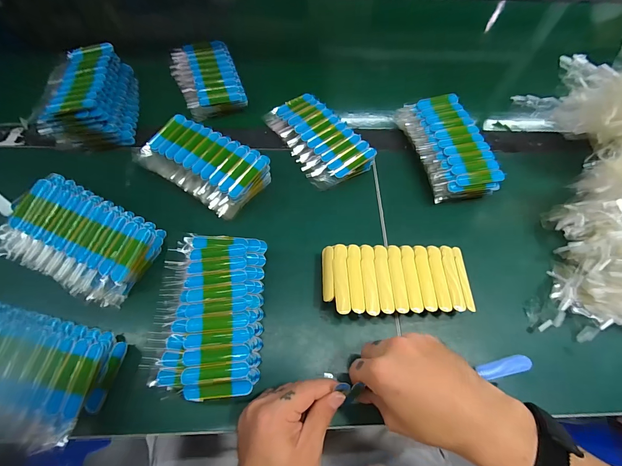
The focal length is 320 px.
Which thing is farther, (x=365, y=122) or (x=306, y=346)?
(x=365, y=122)

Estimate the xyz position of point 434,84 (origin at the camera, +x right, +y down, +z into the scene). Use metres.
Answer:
(0.689, -0.826, 1.760)

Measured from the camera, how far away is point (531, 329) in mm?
356

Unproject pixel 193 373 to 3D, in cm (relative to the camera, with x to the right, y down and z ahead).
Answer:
(-10.9, 13.0, 29.3)

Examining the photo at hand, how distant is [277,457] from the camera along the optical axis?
0.777 feet

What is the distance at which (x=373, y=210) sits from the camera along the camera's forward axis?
419mm

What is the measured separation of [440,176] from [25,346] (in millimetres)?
478

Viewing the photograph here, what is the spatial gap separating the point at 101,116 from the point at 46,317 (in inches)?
10.12

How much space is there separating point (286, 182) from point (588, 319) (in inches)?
15.24

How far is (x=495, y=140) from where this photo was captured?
485 millimetres

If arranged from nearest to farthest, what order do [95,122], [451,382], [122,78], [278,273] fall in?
[451,382], [278,273], [95,122], [122,78]

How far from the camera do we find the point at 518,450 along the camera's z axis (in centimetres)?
20.7

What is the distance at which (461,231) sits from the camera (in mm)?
408

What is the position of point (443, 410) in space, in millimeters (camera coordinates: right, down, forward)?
(94, 126, 224)

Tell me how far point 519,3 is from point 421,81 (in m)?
0.529

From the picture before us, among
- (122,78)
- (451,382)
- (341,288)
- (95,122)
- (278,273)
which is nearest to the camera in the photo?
(451,382)

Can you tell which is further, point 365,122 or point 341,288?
point 365,122

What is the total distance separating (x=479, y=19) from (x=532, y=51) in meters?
0.279

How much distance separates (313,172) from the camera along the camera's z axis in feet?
1.386

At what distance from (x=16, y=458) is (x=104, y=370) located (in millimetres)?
356

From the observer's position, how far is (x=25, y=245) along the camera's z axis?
1.137 feet

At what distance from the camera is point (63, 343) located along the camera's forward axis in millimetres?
292

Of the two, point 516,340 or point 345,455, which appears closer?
point 516,340
